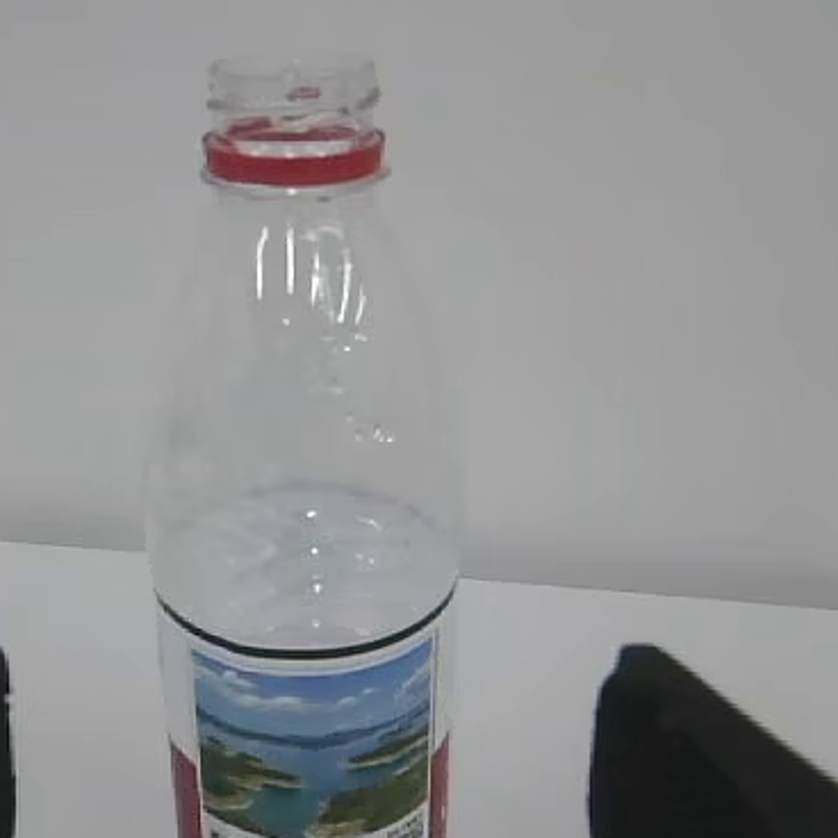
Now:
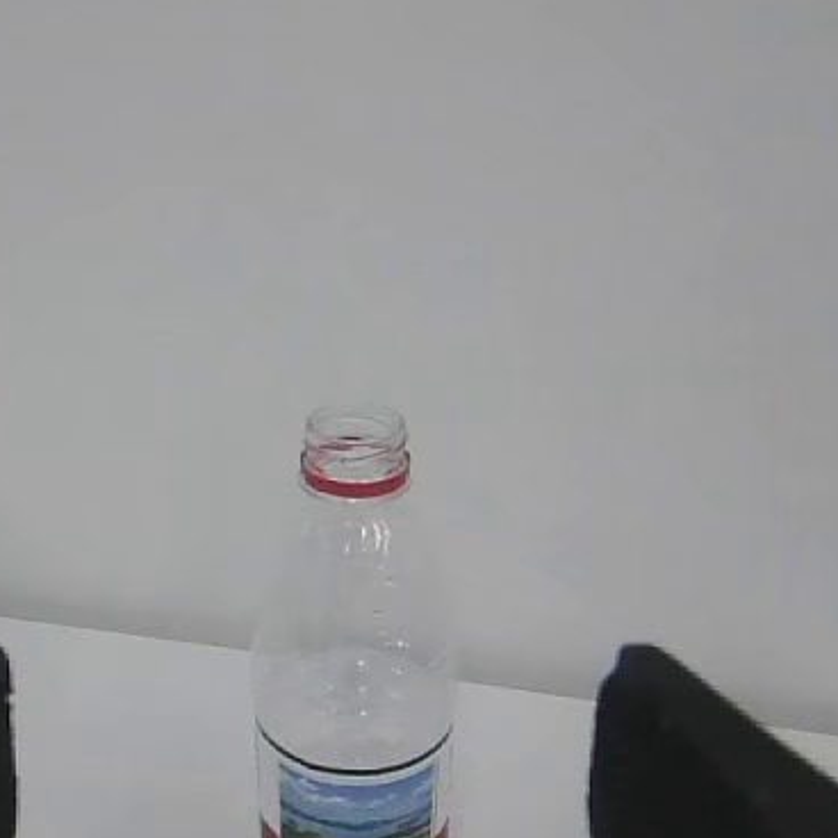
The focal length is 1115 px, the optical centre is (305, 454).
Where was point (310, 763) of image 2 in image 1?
[241, 646]
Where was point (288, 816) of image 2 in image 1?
[209, 732]
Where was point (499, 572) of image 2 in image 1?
[477, 439]
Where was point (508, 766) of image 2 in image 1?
[502, 675]
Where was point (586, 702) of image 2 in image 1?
[590, 595]
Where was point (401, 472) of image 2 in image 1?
[372, 145]
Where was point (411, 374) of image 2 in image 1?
hidden
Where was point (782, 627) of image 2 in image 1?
[831, 488]
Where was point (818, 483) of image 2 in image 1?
out of view
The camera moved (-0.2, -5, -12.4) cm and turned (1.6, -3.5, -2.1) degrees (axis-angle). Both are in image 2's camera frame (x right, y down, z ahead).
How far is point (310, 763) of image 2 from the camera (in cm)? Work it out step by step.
In image 1: (241, 646)
Lens distortion: small
Without the rotation = (241, 646) rotated by (-1.6, 3.5, 2.1) degrees = (301, 677)
Parallax in y = 677 - 763 = -86 px
Pixels from centre = 677 - 454 = 223 px
Depth = (focal length * move down - pixels from centre * move ahead) / parallax = (1115 * (-5) - 223 * (-12.4)) / (-86) = (-5575 - (-2765.2)) / (-86) = -2809.8 / (-86) = 32.7 cm
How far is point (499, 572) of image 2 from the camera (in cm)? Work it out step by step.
In image 1: (477, 439)
Lens distortion: small
Without the rotation = (477, 439) rotated by (-1.6, 3.5, 2.1) degrees = (547, 478)
Parallax in y = 478 - 572 = -94 px
Pixels from centre = 478 - 454 = 24 px
Depth = (focal length * move down - pixels from centre * move ahead) / parallax = (1115 * (-5) - 24 * (-12.4)) / (-94) = (-5575 - (-297.6)) / (-94) = -5277.4 / (-94) = 56.1 cm
